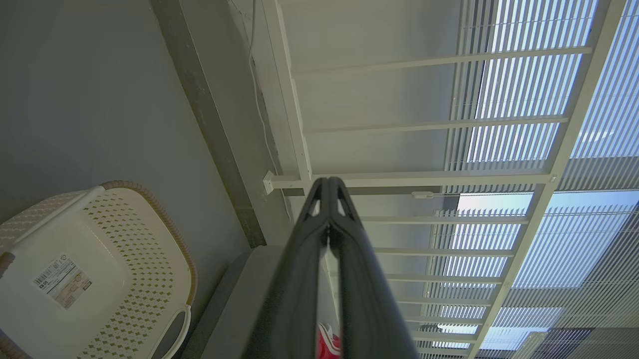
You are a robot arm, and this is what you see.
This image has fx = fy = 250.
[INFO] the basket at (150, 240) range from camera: 0.43 meters
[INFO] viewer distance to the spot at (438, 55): 0.84 meters
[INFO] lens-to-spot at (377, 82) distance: 0.94 meters
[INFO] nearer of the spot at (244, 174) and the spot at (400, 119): The spot at (244, 174)
